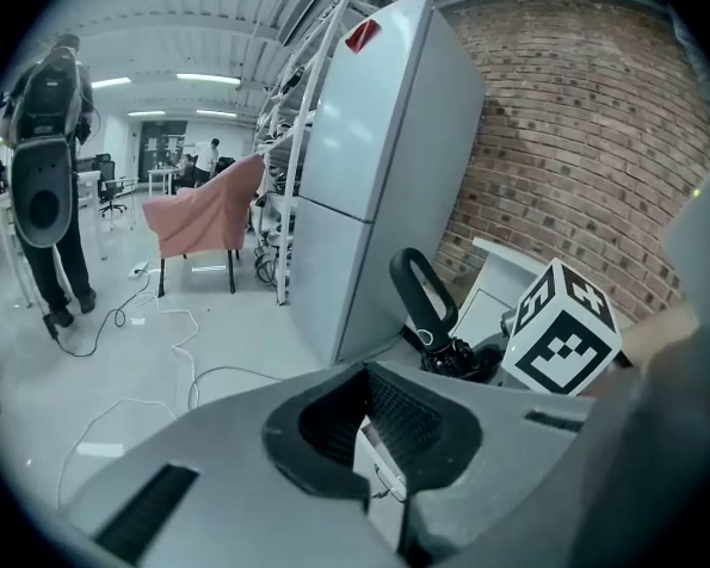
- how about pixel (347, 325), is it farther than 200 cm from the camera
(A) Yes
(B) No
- B
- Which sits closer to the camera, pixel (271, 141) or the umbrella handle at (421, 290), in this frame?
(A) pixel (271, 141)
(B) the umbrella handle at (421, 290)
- B
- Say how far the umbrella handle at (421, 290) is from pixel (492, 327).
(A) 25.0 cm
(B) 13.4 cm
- A
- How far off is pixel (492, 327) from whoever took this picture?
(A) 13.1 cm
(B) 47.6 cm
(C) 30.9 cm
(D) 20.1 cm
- C
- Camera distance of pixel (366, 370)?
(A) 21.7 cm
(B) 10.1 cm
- B
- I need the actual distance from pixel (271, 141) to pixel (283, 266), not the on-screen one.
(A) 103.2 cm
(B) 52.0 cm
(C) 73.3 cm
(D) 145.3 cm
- A
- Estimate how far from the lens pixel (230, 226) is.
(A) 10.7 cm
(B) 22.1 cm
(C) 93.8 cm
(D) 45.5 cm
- C
